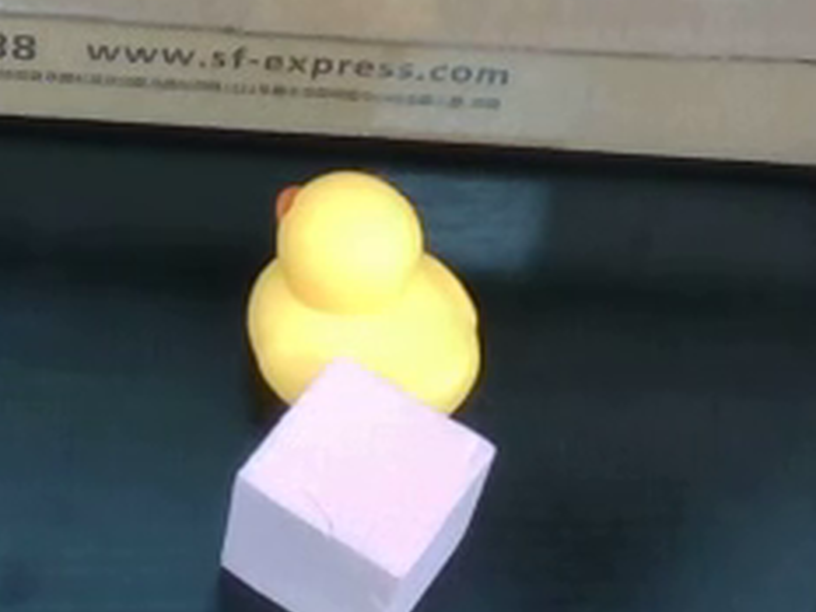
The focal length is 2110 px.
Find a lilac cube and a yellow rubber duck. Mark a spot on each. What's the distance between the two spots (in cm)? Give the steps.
Lilac cube: at (348, 515), depth ≈ 39.7 cm
Yellow rubber duck: at (355, 288), depth ≈ 43.7 cm
Offset across the image ≈ 4.1 cm
Depth offset = 43.7 − 39.7 = 4.0 cm
Distance = √(offset across the image² + depth offset²) = √(4.1² + 4.0²) = 5.7 cm
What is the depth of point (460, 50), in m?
0.475
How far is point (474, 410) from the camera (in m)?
0.459
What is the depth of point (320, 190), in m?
0.444
